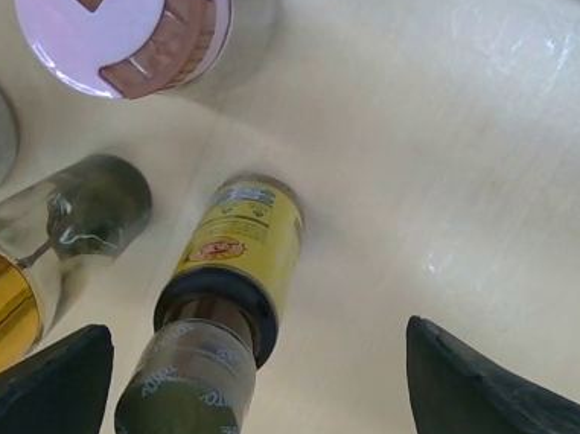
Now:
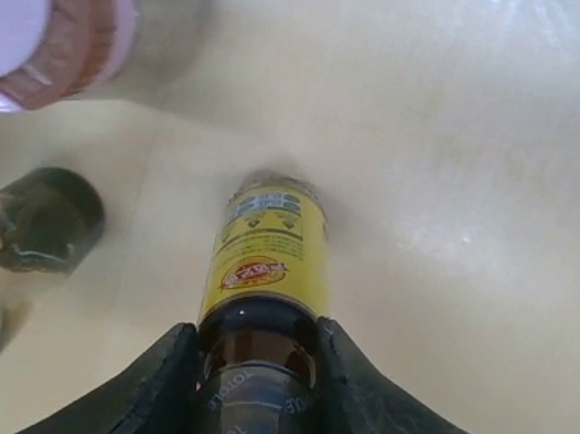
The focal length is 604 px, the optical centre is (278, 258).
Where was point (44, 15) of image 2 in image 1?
[156, 15]
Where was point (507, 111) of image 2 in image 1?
[548, 150]
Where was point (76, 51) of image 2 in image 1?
[180, 50]
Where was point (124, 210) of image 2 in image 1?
[170, 204]
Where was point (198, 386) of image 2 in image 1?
moved
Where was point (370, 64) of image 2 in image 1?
[424, 91]
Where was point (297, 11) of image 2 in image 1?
[362, 34]
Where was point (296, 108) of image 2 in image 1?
[348, 125]
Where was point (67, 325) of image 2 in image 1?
[100, 307]
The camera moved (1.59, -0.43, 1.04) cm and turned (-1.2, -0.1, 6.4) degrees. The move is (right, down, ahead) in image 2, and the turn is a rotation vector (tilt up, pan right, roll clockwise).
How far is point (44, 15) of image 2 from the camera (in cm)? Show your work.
In image 1: (156, 15)
Lens distortion: small
Corrected for the turn = (156, 15) rotated by (1.2, 0.1, -6.4) degrees = (129, 16)
Disparity in x = 129 - 44 = 85 px
Pixels from centre = 129 - 278 = -149 px
Depth = (focal length * move right - pixels from centre * move ahead) / disparity = (604 * 1.59 - (-149) * 1.04) / 85 = (960.36 - (-154.96)) / 85 = 1115.32 / 85 = 13.1 cm
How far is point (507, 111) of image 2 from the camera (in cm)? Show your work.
In image 1: (548, 150)
Lens distortion: small
Corrected for the turn = (548, 150) rotated by (1.2, 0.1, -6.4) degrees = (536, 107)
Disparity in x = 536 - 507 = 29 px
Pixels from centre = 536 - 278 = 258 px
Depth = (focal length * move right - pixels from centre * move ahead) / disparity = (604 * 1.59 - 258 * 1.04) / 29 = (960.36 - 268.32) / 29 = 692.04 / 29 = 23.9 cm
